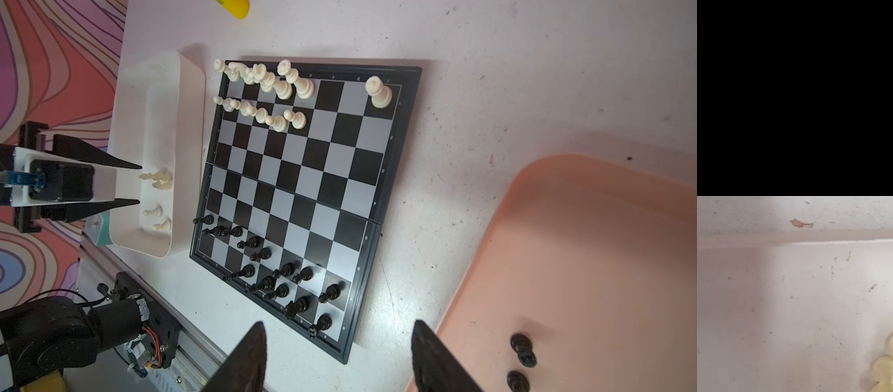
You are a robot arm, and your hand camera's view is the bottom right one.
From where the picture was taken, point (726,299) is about 169 mm away.
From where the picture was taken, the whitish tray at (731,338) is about 180 mm away.
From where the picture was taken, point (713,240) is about 153 mm away.
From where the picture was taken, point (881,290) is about 134 mm away.
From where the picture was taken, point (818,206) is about 129 mm away.
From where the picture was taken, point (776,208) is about 138 mm away.
